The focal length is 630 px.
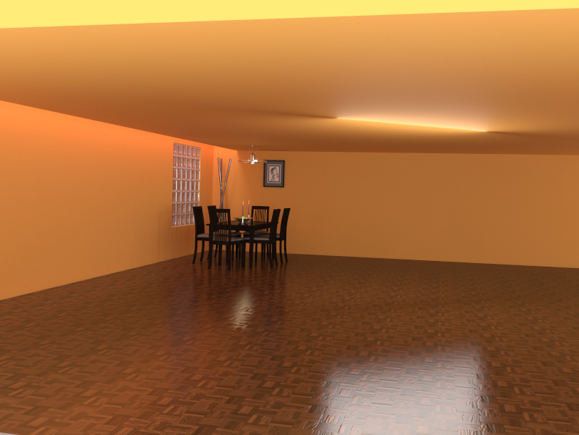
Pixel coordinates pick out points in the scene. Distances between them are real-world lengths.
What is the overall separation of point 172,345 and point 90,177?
11.4 ft

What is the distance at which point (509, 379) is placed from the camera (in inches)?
145

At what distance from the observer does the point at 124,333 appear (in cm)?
460

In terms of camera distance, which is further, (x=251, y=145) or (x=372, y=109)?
(x=251, y=145)

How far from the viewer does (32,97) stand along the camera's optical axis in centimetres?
479

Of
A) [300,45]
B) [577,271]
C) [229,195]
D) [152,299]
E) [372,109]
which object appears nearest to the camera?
[300,45]

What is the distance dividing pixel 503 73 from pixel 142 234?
6.05 m

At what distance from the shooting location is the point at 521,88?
12.4 feet

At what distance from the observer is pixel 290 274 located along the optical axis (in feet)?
26.4

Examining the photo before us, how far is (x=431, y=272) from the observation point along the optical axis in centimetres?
863

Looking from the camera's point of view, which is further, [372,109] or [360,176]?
[360,176]

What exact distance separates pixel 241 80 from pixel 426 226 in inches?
270

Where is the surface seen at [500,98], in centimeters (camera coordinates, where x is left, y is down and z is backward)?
(-140, -79, -415)

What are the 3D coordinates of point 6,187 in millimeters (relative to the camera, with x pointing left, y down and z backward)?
(2573, -276, -5775)

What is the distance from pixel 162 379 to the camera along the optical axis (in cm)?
353

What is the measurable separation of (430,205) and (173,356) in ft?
22.5

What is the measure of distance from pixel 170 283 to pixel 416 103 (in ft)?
12.0

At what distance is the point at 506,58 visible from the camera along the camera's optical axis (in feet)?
9.65

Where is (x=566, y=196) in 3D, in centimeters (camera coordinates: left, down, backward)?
(-423, -32, -959)

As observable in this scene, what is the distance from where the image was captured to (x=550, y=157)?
9620 mm

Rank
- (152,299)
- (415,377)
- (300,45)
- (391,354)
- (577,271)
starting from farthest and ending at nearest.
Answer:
(577,271)
(152,299)
(391,354)
(415,377)
(300,45)

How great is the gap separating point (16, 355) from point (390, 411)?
234 centimetres

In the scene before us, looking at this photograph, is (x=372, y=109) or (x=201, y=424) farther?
(x=372, y=109)
